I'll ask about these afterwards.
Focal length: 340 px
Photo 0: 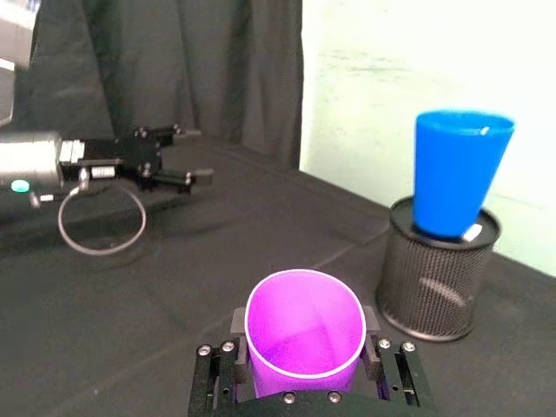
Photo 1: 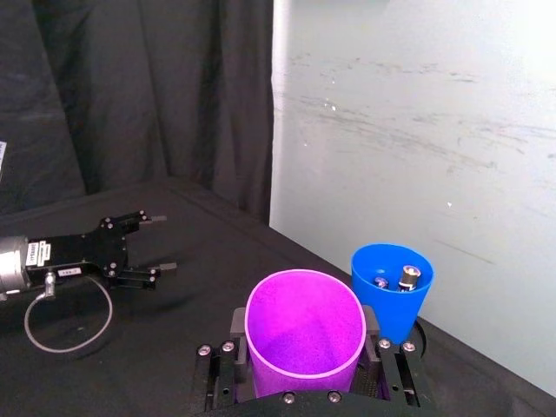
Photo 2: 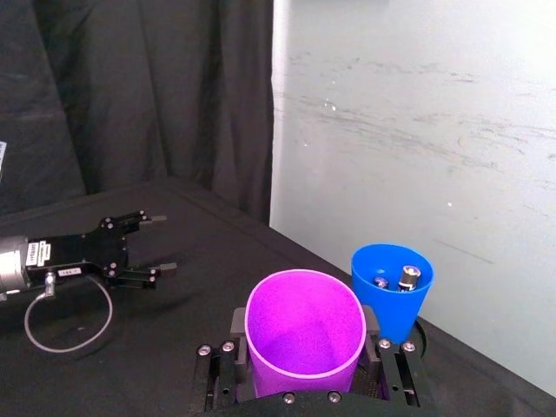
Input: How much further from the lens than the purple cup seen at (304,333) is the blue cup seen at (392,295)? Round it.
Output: Around 7 centimeters
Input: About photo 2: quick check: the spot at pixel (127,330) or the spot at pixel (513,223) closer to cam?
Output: The spot at pixel (127,330)
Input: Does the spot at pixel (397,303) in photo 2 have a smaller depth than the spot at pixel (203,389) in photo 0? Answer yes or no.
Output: No
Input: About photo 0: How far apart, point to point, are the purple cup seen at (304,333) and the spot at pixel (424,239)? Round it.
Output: Around 13 centimeters
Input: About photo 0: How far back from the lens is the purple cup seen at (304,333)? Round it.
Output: Around 17 centimeters
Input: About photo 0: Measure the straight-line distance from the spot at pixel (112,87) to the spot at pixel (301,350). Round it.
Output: Around 74 centimeters
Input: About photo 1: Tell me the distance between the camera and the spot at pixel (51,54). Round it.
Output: Around 65 centimeters
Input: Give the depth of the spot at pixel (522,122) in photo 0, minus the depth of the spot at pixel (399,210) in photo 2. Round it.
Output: -19 centimeters
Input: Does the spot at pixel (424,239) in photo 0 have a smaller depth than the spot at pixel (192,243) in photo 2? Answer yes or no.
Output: Yes
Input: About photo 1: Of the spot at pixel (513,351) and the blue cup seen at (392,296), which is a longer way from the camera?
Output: The spot at pixel (513,351)
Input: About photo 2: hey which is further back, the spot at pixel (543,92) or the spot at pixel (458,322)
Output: The spot at pixel (458,322)
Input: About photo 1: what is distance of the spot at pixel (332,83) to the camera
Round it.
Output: Around 81 centimeters
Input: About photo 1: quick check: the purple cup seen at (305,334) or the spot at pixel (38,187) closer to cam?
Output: The purple cup seen at (305,334)
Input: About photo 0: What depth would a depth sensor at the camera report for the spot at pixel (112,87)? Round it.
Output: Around 73 centimeters
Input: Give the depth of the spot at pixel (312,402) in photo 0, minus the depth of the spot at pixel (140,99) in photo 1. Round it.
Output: -67 centimeters
